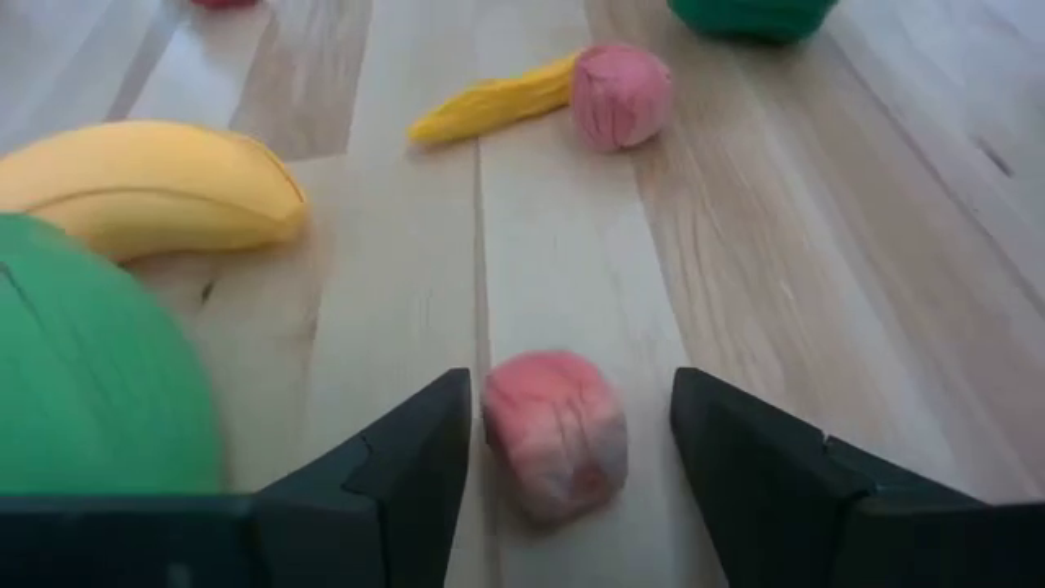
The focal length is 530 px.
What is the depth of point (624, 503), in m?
0.103
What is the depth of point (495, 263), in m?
0.139
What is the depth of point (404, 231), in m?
0.149
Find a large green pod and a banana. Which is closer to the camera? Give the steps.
Large green pod: pixel (106, 409), depth ≈ 8.8 cm
Banana: pixel (151, 187), depth ≈ 13.1 cm
Comparison: 8.8 < 13.1
Closer: large green pod
